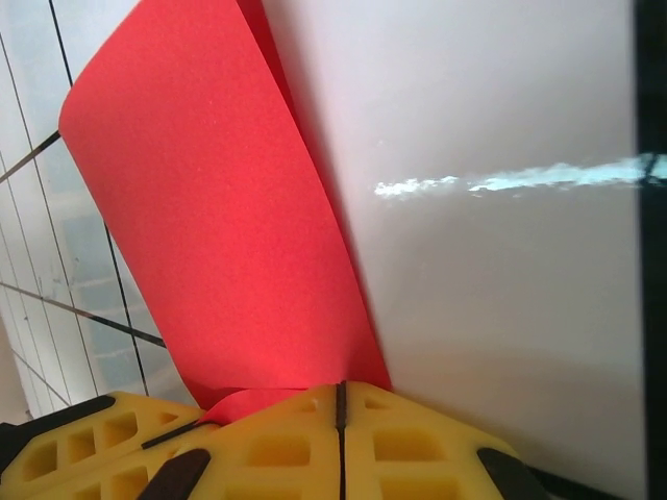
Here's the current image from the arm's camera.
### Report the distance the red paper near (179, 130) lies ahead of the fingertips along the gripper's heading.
3.8 centimetres

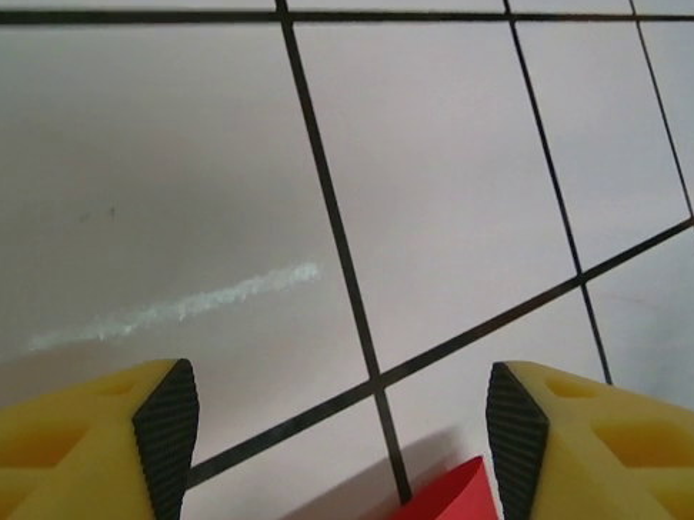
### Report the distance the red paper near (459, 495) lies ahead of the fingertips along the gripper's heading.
2.1 centimetres

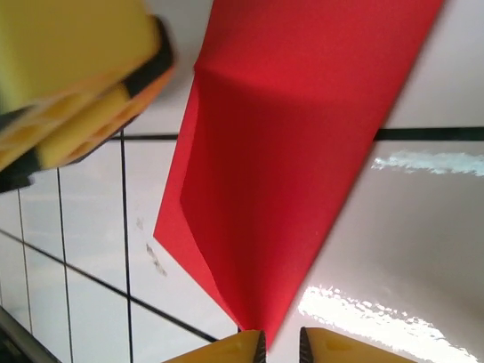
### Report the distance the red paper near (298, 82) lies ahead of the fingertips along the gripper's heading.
6.9 centimetres

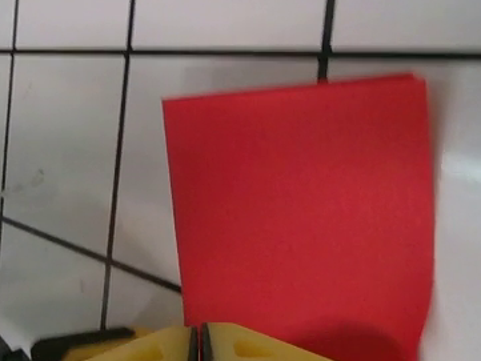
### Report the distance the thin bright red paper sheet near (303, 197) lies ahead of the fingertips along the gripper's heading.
9.1 centimetres

